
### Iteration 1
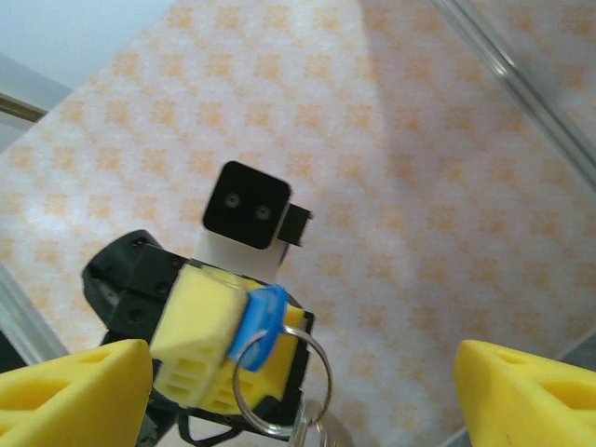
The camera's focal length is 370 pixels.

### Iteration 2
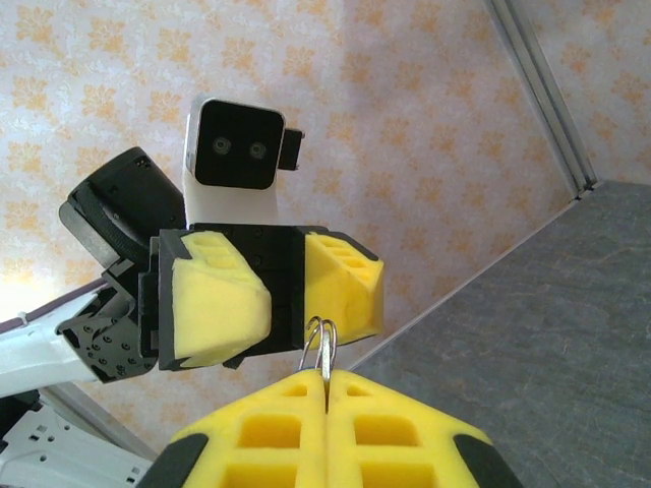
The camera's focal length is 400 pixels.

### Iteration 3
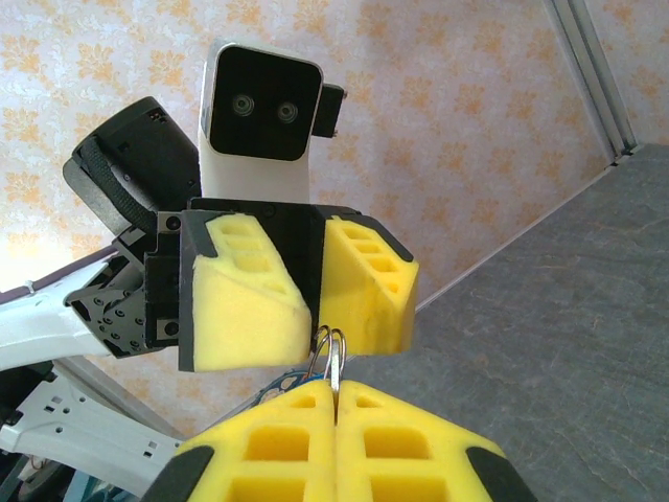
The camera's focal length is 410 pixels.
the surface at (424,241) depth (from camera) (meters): 0.744
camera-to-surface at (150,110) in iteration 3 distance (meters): 0.220
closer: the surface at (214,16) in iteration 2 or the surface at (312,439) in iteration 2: surface at (312,439) in iteration 2
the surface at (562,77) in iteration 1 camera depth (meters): 0.592
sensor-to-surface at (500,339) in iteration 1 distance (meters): 0.666
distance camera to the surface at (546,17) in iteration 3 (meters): 0.640
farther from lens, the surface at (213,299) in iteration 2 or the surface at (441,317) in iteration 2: surface at (441,317) in iteration 2
